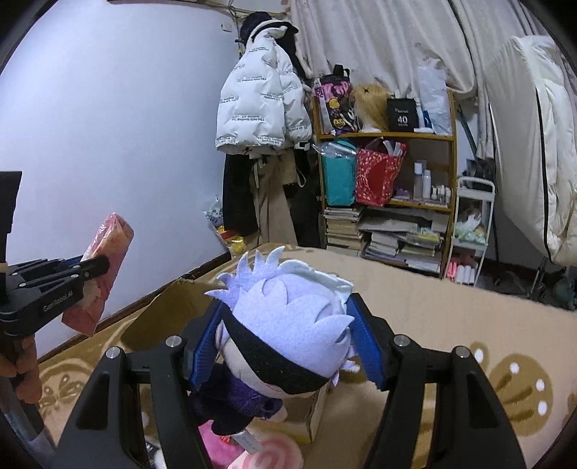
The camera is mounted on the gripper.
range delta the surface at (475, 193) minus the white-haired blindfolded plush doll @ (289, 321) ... 608 mm
